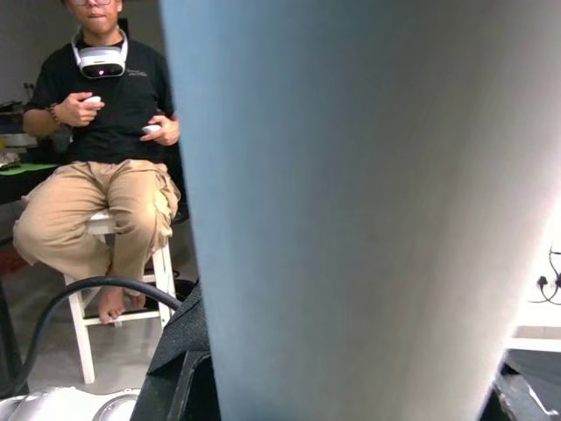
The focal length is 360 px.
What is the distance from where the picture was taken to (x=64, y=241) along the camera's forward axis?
1.052 metres

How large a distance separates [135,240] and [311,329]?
1113 mm

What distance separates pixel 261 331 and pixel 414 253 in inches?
0.99

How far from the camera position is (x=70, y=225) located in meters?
1.065

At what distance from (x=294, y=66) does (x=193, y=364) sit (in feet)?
0.179

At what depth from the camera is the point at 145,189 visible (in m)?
1.111

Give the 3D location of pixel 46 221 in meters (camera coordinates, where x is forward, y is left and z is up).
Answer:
(1.027, 0.696, -0.052)

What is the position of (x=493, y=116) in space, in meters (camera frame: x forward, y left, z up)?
(0.039, -0.023, 0.010)

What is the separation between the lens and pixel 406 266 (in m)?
0.045

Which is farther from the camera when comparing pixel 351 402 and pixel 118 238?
pixel 118 238

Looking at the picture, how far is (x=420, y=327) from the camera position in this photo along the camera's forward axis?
1.95 inches

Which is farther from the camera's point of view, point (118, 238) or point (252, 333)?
point (118, 238)

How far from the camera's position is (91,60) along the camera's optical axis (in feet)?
3.718

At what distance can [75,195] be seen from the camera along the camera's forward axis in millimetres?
1091

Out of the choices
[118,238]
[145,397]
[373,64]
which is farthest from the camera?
[118,238]

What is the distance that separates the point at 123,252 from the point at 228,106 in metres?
1.165

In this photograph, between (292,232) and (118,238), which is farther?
(118,238)

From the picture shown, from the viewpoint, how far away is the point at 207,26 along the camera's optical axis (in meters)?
0.040

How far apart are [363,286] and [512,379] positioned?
0.141 feet

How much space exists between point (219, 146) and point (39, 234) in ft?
3.921

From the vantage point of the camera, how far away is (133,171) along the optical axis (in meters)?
1.145

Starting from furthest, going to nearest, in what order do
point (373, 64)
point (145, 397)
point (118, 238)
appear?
point (118, 238) > point (145, 397) > point (373, 64)

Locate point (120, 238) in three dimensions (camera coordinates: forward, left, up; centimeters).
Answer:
(107.1, 49.6, -10.5)
